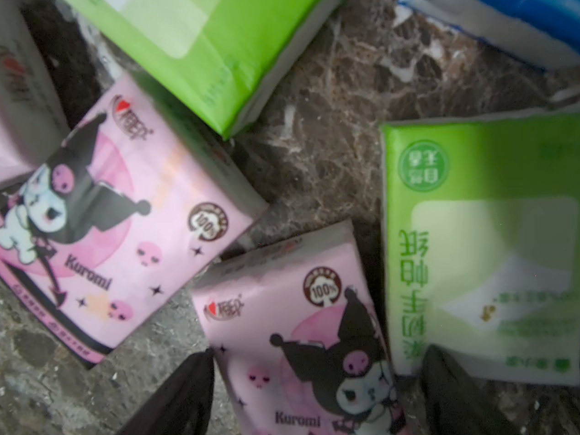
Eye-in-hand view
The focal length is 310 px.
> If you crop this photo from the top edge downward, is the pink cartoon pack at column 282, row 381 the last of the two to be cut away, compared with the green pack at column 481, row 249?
Yes.
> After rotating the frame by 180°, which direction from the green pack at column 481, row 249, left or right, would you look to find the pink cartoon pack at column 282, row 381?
Right.
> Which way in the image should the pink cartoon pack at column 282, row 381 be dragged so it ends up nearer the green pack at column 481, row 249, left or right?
Right.
